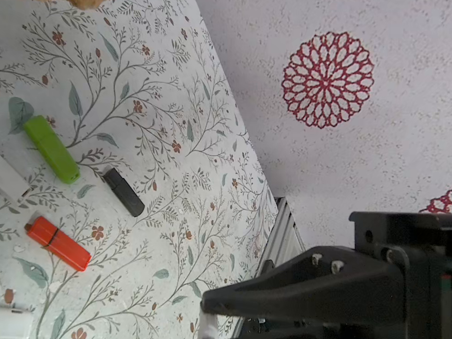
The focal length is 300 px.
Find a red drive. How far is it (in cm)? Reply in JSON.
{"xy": [44, 231], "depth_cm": 25.2}
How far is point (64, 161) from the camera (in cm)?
28.0
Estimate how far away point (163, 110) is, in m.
0.43
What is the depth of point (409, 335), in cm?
11.5
